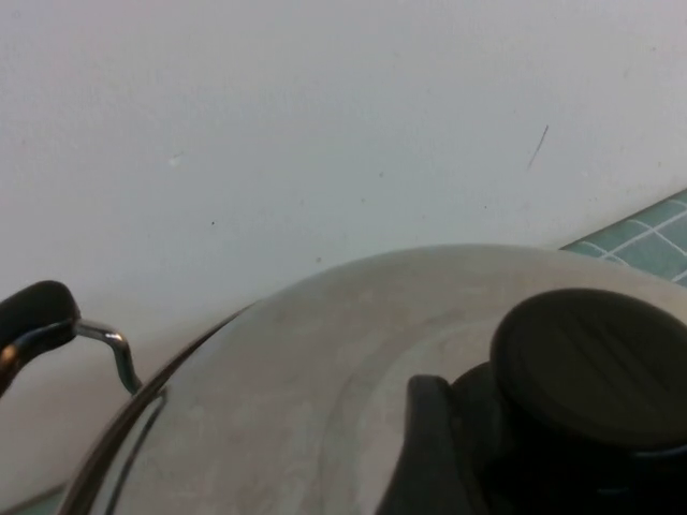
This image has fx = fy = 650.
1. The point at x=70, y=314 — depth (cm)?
Roughly 19.9 cm from the viewpoint.
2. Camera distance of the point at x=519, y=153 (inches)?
I'd say 15.7 in.
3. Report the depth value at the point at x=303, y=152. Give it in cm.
30.6 cm, roughly.
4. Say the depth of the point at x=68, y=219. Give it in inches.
It's 10.2 in away.
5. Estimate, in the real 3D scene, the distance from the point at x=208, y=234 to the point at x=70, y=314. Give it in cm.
roughly 11.0 cm
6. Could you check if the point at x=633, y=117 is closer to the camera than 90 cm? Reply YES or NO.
YES
